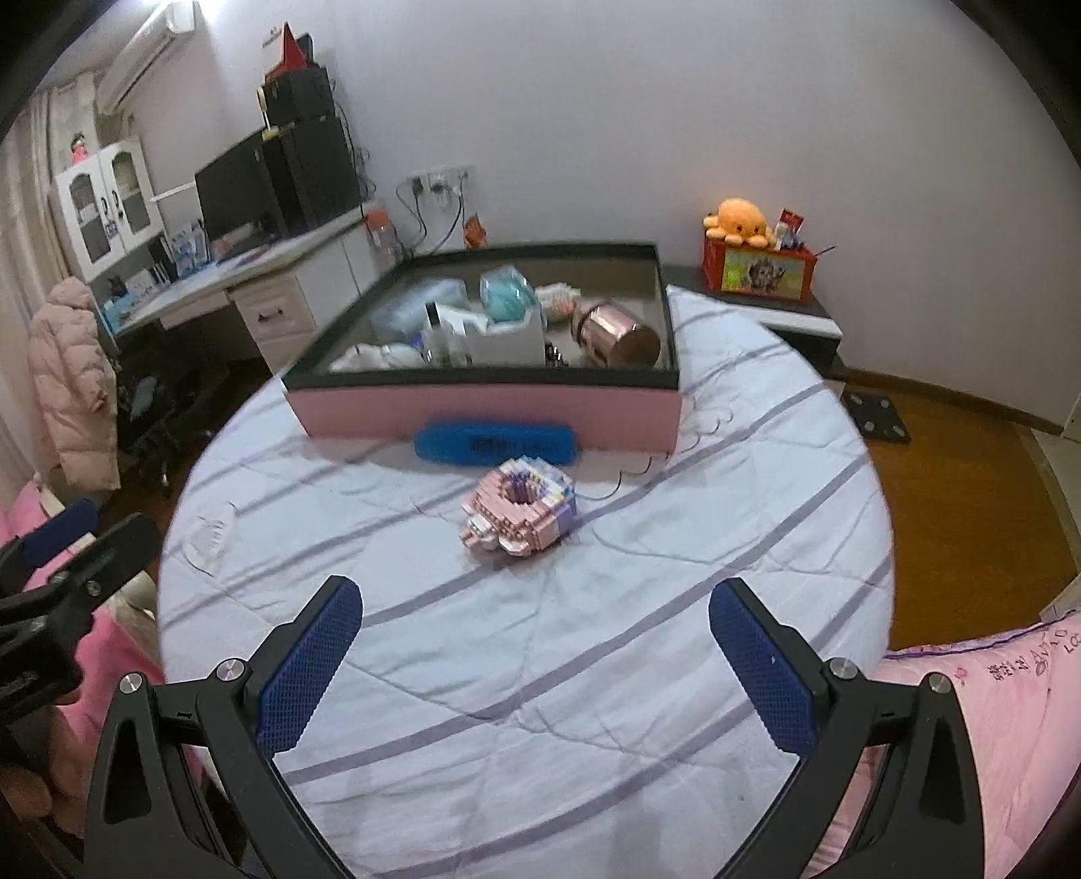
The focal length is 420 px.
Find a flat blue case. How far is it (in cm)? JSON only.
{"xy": [494, 443], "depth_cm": 25.2}
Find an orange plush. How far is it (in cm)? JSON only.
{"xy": [738, 220], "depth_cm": 89.3}
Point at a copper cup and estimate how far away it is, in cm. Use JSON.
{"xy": [617, 332], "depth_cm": 27.1}
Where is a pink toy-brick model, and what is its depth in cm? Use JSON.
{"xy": [518, 513], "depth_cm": 20.4}
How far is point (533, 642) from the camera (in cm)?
17.7
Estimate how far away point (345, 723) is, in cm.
15.3
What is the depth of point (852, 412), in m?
1.191
